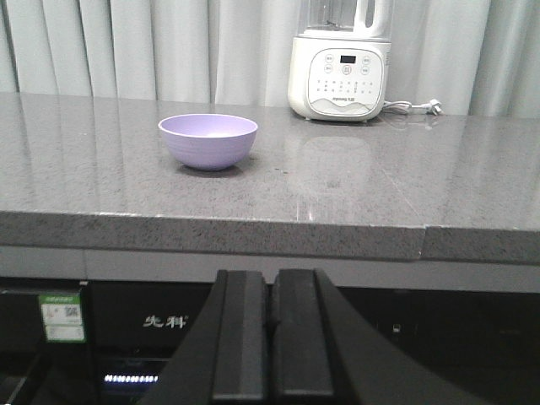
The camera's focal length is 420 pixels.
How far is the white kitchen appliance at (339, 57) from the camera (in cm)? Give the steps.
True size ≈ 19.6 cm
Opposite edges: (292, 55), (388, 61)
Apparent size = √((388 - 292)² + (61 - 55)²) = 96 px
Distance from the camera = focal length × true size / apparent size = 420 × 19.6 / 96 = 85.8 cm
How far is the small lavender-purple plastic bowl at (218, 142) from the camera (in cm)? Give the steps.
True size ≈ 11.2 cm
Opposite edges: (165, 142), (252, 142)
Apparent size = 252 - 165 = 87 px
Distance from the camera = focal length × true size / apparent size = 420 × 11.2 / 87 = 54.1 cm
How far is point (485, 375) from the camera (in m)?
0.532
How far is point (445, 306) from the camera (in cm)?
49.8
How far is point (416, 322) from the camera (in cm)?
50.5
